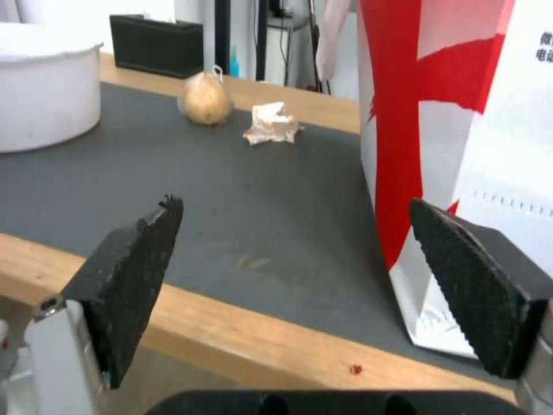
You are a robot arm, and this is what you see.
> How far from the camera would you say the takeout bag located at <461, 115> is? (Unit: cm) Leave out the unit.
15.8
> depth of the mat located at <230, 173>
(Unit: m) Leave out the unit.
0.383
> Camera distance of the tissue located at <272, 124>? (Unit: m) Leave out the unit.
0.472
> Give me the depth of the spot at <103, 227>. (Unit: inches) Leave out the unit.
11.1
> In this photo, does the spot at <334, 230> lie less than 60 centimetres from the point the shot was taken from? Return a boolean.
true
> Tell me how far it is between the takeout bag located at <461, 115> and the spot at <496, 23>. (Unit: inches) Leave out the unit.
1.4
